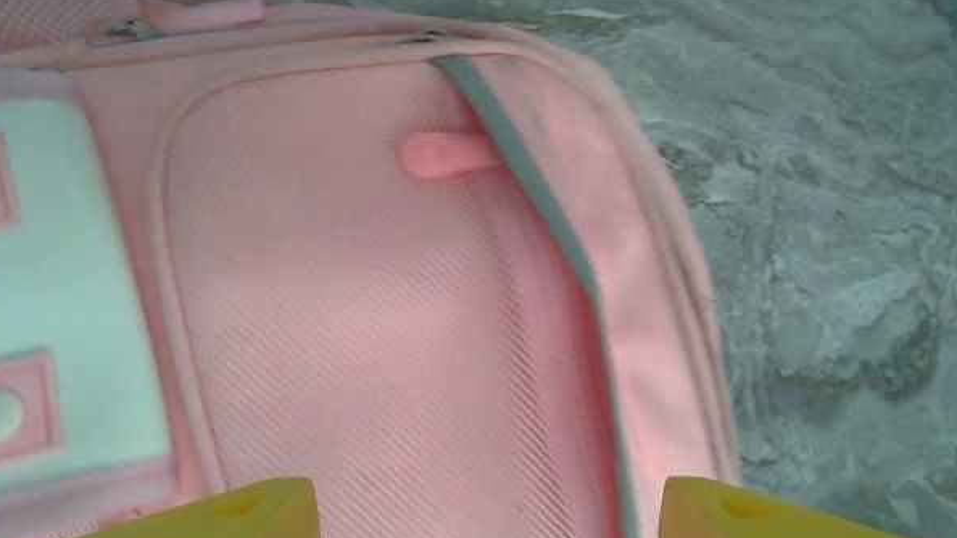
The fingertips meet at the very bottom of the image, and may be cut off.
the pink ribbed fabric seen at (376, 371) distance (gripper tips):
0.096 m
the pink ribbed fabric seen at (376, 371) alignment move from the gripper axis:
left 0.032 m / down 0.033 m
